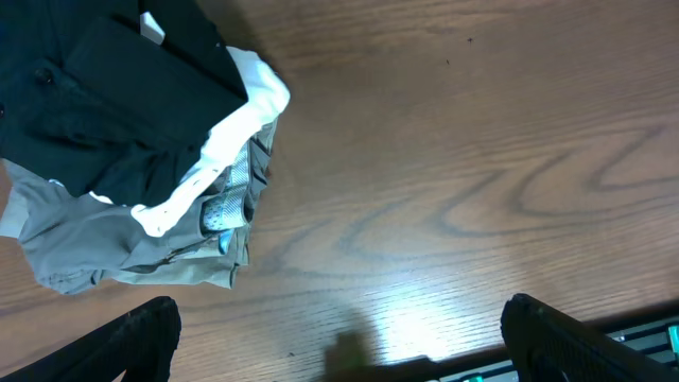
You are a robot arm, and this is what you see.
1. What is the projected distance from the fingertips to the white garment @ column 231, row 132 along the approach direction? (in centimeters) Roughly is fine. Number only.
27
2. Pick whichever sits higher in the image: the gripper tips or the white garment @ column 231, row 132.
the white garment @ column 231, row 132
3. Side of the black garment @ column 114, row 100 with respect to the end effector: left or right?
left
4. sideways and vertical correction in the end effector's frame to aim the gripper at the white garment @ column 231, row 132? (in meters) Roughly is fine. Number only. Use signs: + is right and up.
(-0.11, -0.03)
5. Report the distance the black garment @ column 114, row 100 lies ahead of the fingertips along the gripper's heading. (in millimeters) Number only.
189
